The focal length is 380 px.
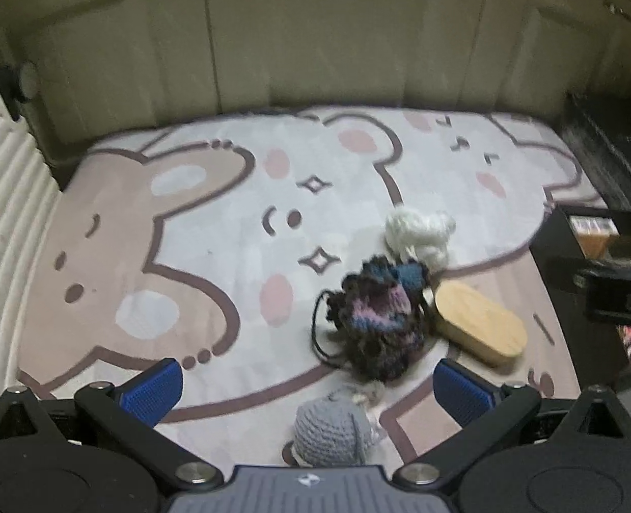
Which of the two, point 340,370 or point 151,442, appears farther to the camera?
point 340,370

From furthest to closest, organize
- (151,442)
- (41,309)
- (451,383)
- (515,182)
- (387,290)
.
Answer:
1. (515,182)
2. (41,309)
3. (387,290)
4. (451,383)
5. (151,442)

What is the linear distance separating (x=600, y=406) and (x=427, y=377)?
23.5 cm

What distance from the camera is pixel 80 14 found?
0.31m

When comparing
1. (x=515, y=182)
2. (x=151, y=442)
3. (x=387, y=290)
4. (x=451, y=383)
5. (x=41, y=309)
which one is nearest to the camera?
(x=151, y=442)

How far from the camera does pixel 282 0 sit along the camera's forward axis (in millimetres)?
363

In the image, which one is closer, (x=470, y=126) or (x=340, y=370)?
(x=340, y=370)

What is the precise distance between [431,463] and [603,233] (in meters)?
0.40

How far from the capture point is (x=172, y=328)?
32.6cm

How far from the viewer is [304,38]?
0.42 meters

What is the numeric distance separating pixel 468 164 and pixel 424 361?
0.866 ft

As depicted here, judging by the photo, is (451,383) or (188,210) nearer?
(451,383)

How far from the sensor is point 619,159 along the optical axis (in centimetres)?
37.8

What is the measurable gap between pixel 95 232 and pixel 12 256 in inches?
4.43

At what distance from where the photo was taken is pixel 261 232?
380 millimetres

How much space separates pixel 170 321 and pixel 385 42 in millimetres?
441

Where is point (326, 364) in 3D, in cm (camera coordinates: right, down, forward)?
(0.9, 9.0, 30.0)

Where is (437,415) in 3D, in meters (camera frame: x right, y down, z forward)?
(0.099, 0.129, 0.270)

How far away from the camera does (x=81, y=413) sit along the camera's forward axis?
0.233ft

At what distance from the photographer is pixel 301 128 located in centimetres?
46.7

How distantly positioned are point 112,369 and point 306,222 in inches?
9.70

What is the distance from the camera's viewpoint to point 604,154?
0.41 metres

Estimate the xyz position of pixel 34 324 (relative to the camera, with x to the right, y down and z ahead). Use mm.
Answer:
(-309, 78, 319)
